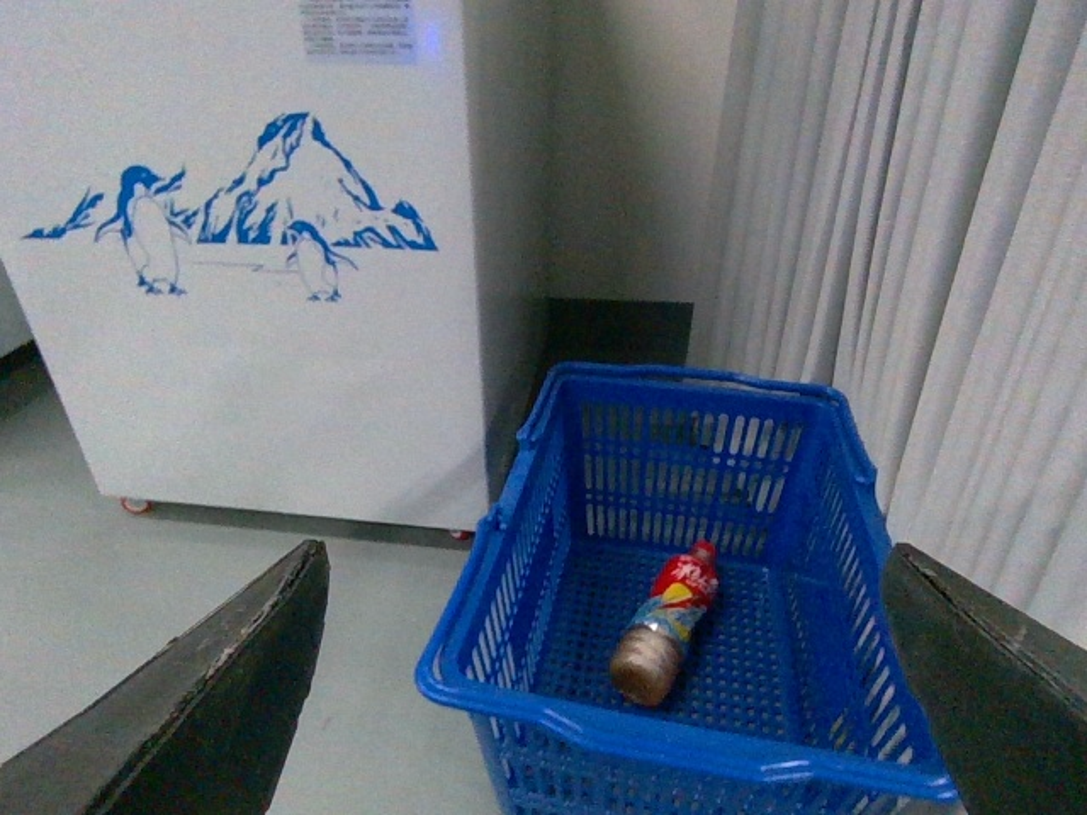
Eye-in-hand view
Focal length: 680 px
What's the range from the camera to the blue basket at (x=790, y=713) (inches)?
It's about 24.9 in away.
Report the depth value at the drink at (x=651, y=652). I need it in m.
0.641 m, roughly.
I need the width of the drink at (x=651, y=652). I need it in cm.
Around 5.2 cm across.
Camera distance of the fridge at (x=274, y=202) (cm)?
Close to 59.7 cm.
